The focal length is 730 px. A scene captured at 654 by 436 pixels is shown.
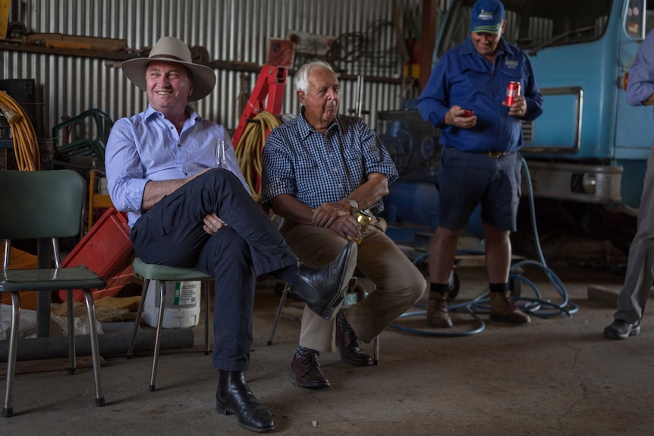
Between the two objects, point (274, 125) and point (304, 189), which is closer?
point (304, 189)

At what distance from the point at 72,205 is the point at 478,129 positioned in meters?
2.08

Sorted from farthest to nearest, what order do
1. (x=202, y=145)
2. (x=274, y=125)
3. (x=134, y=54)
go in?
1. (x=134, y=54)
2. (x=274, y=125)
3. (x=202, y=145)

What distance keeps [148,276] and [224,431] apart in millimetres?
667

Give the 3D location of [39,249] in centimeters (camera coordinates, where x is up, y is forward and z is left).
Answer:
(-13, 295, 117)

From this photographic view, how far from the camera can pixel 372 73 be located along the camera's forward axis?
8242 mm

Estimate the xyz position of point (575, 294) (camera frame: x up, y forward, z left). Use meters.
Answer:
(-0.52, 4.97, -1.70)

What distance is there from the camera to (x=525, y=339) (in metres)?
3.68

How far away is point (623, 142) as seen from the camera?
15.8 ft

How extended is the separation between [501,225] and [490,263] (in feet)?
0.79

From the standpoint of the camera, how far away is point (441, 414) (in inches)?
99.7

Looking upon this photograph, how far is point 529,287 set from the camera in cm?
521

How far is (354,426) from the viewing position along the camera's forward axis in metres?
2.38

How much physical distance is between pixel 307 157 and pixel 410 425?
1.17 meters

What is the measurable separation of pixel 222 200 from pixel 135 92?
5094 millimetres

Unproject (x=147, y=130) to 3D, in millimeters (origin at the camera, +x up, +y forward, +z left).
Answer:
(344, 2840, 701)

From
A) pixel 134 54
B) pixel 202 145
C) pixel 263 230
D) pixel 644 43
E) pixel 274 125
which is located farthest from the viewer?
pixel 134 54

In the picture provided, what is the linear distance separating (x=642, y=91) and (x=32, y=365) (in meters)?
3.03

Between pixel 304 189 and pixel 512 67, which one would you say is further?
pixel 512 67

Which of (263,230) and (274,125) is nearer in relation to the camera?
(263,230)

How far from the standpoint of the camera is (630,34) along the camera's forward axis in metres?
4.79

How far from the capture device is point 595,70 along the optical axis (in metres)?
4.80

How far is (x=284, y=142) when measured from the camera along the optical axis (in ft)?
9.89
